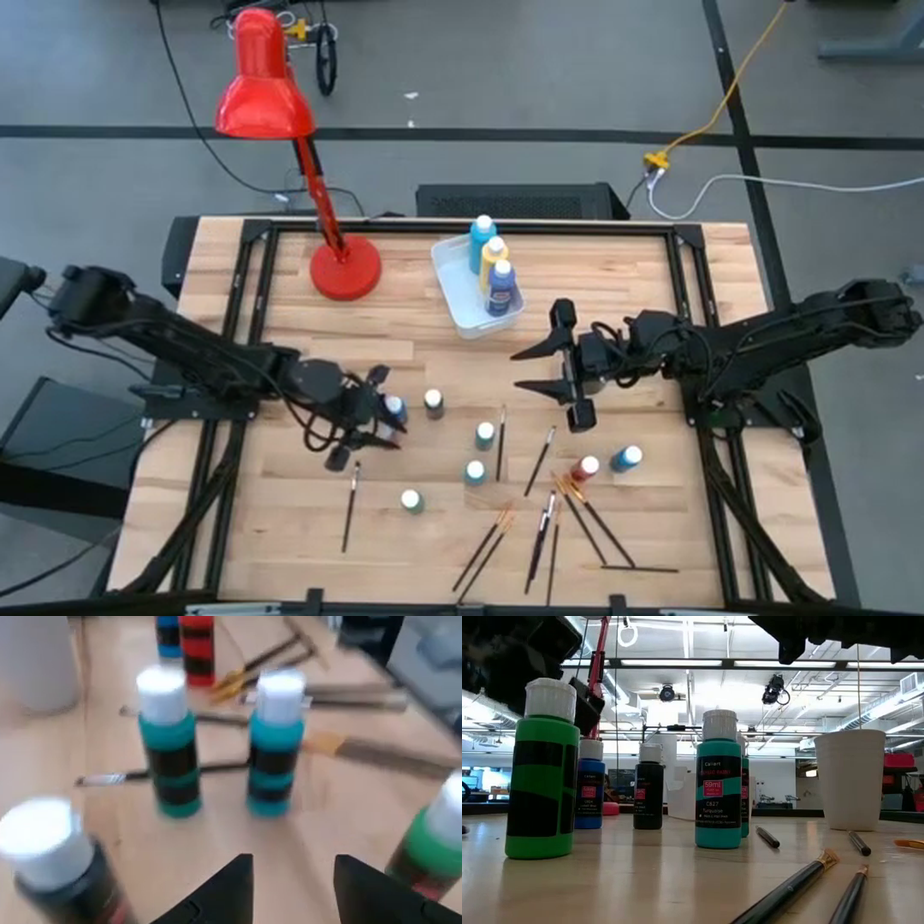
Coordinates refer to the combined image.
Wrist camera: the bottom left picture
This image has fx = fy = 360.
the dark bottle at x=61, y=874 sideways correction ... 8.2 centimeters left
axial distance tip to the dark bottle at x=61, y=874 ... 1.4 centimeters
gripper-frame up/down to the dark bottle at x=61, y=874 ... 0.9 centimeters down
